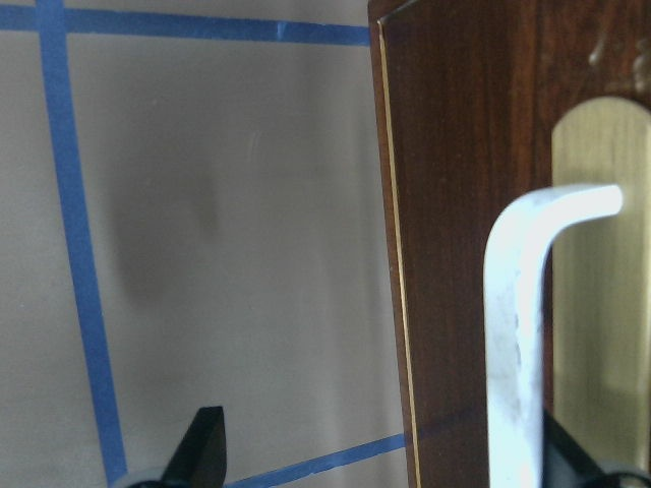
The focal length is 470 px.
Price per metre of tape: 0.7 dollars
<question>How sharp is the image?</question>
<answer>Slightly soft and grainy</answer>
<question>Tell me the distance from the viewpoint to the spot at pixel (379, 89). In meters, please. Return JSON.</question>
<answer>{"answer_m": 0.250}</answer>
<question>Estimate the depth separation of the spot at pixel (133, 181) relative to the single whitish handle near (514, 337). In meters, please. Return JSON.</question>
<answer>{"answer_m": 0.096}</answer>
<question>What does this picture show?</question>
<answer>A close view of a pale handle on a brass-coloured plate fixed to a dark wooden panel, beside a grey surface marked with strips of tape, with dark gripper tips at the bottom edge.</answer>
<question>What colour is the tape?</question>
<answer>The tape is blue.</answer>
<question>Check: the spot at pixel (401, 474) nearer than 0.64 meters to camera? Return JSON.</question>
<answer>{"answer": true}</answer>
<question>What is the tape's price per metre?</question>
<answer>0.7 dollars</answer>
